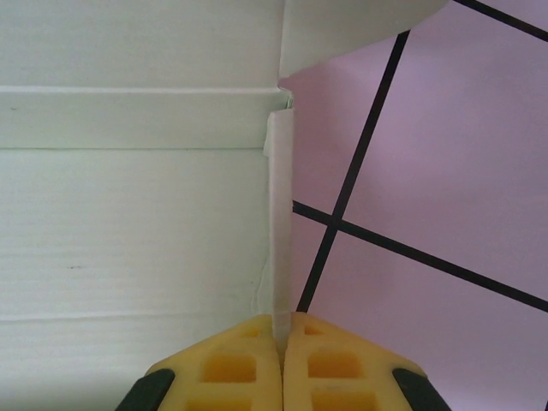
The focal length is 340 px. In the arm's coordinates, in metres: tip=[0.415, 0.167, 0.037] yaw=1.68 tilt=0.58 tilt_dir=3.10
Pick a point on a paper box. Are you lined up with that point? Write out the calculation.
Paper box: at (129, 232)
Where the gripper would land: (273, 316)
Error right in the picture ≈ -0.049 m
Error up in the picture ≈ 0.030 m
Picture right, in the arm's axes = (cos(yaw), sin(yaw)) = (cos(1.68), sin(1.68)) = (-0.109, 0.994)
Picture up, in the arm's axes = (-sin(yaw), cos(yaw)) = (-0.994, -0.109)
Move = error right × picture right + error up × picture up = -0.049 × (-0.109, 0.994) + 0.030 × (-0.994, -0.109) = (-0.024, -0.052) m
Goal = tip + move = (0.415, 0.167) + (-0.024, -0.052) = (0.391, 0.115) m
Length of the move = √((-0.024)² + (-0.052)²) = 0.057 m
Lined up (within 0.02 m)? 0.057 ≥ 0.02, so no
